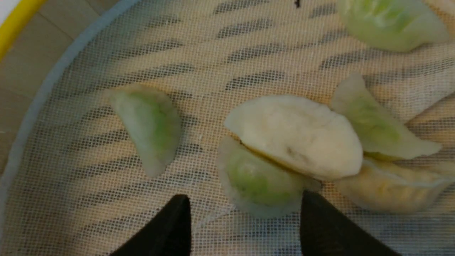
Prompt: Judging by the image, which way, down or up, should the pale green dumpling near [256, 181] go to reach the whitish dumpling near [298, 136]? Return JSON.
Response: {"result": "up"}

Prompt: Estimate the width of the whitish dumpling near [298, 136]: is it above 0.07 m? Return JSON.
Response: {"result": false}

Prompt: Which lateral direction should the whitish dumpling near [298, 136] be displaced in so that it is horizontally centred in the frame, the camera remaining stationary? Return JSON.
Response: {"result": "left"}

